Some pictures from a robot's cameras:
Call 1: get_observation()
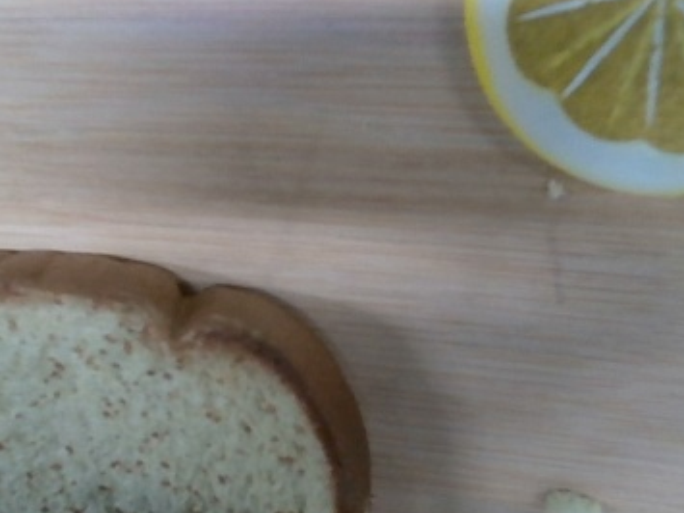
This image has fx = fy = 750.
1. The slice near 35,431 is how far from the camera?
Close to 14 centimetres.
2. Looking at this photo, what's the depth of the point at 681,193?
The point at 681,193 sits about 12 centimetres away.
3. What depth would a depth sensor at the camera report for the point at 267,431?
It's roughly 13 centimetres from the lens.
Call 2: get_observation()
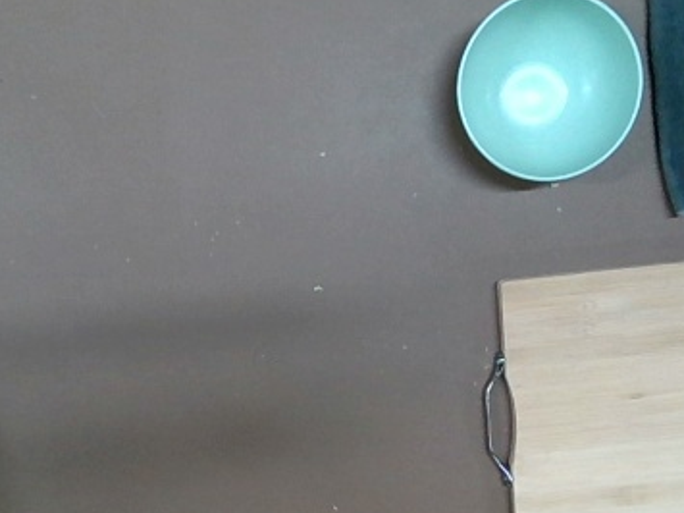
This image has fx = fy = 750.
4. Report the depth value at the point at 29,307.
Depth: 62 centimetres.
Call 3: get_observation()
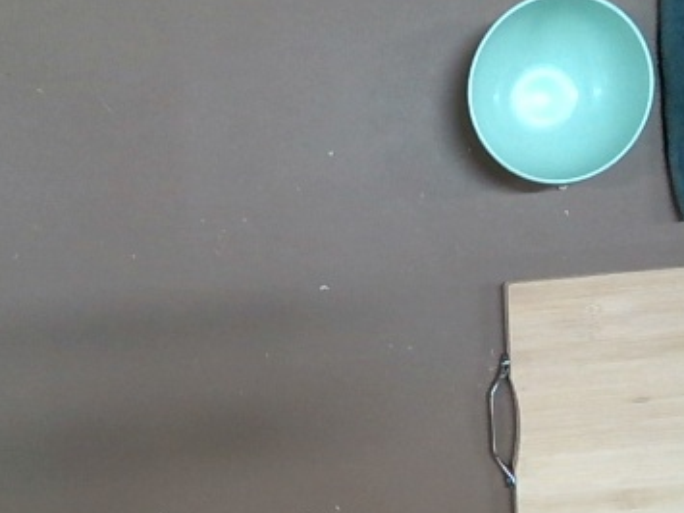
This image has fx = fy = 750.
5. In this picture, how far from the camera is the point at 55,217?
Maybe 61 centimetres.
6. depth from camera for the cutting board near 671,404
About 62 centimetres.
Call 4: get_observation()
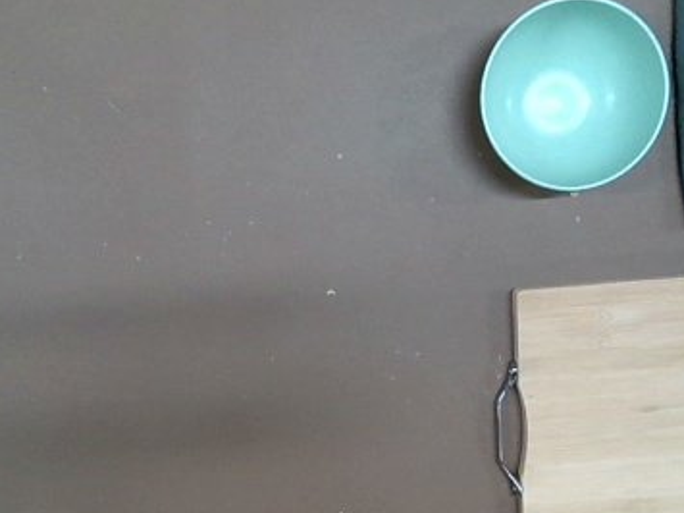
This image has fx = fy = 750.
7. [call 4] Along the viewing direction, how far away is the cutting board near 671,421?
I'd say 61 centimetres.
